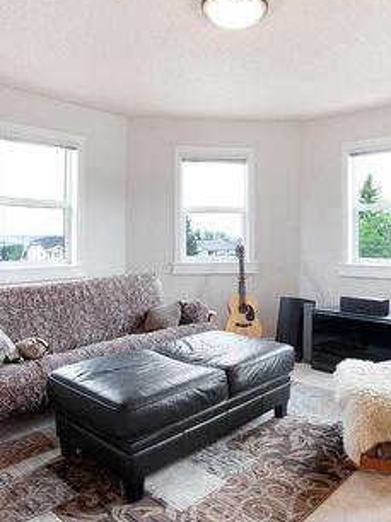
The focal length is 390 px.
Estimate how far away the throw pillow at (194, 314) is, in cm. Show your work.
Endpoints: (180, 313), (208, 313)
Physical size ≈ 23.9 cm
Size in the image = 208 − 180 = 28 px
Depth = focal length × physical size ÷ size in the image = 390 × 23.9 ÷ 28 = 332.9 cm
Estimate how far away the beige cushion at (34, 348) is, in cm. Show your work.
Endpoints: (16, 348), (49, 348)
Physical size ≈ 20.6 cm
Size in the image = 49 − 16 = 33 px
Depth = focal length × physical size ÷ size in the image = 390 × 20.6 ÷ 33 = 243.5 cm
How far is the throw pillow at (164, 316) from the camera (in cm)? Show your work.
Endpoints: (143, 321), (181, 312)
Physical size ≈ 32.5 cm
Size in the image = √((181 − 143)² + (321 − 312)²) = 39 px
Depth = focal length × physical size ÷ size in the image = 390 × 32.5 ÷ 39 = 325.0 cm
